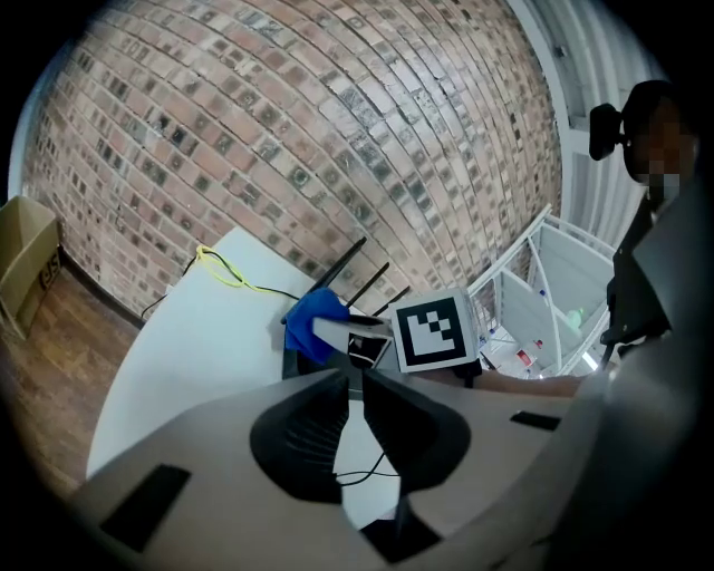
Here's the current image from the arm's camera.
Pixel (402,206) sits 52cm from the camera.
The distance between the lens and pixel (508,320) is 111cm.
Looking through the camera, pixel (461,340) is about 12cm away.
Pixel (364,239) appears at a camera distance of 34cm.
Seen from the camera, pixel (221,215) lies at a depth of 38cm.
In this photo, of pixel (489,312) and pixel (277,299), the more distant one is pixel (489,312).
